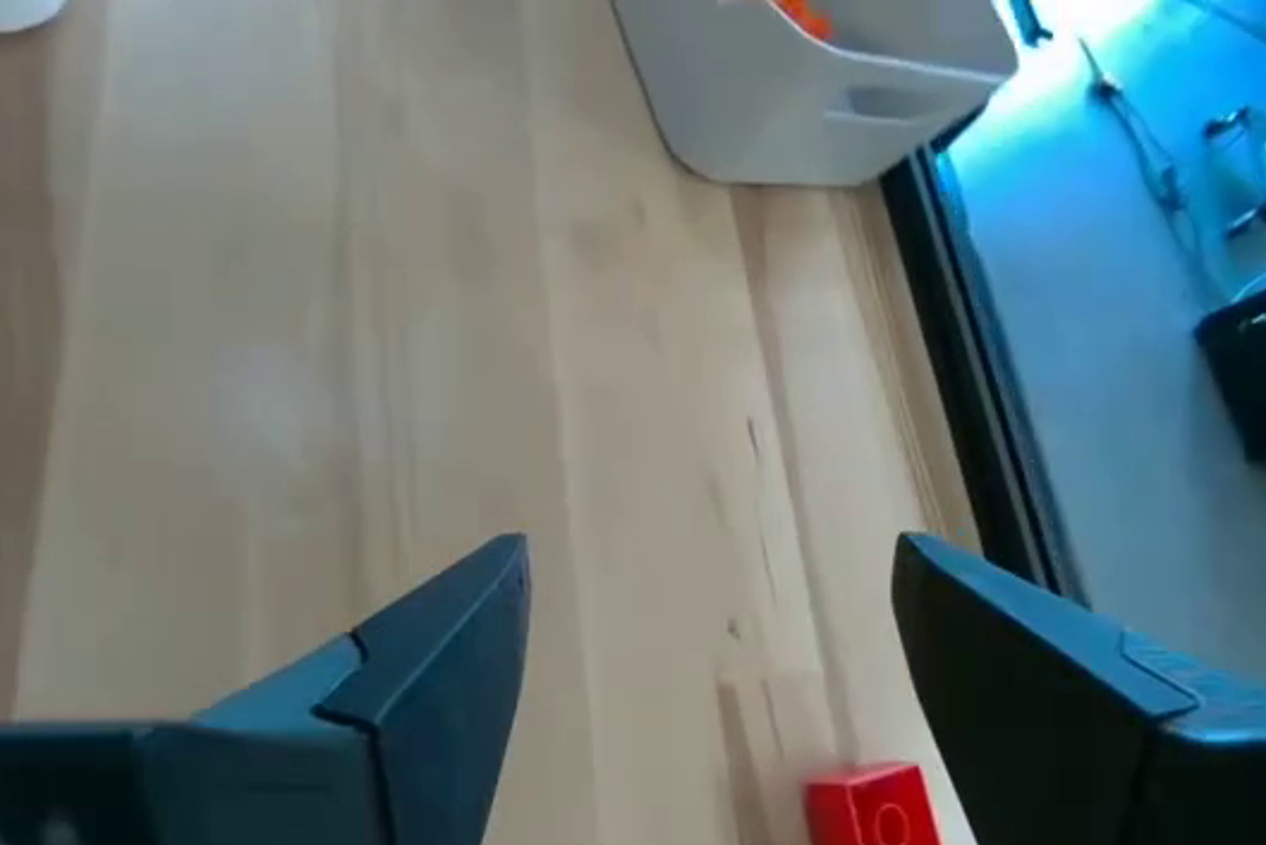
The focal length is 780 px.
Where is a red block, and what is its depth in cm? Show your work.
Pixel: (867, 803)
Edge pixels: (807, 812), (929, 812)
Apparent size = 929 - 807 = 122 px
True size ~ 3.7 cm
Depth = focal length * true size / apparent size = 780 * 3.7 / 122 = 23.7 cm
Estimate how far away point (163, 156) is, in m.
0.223
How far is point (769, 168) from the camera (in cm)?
32.8
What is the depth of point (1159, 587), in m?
1.778
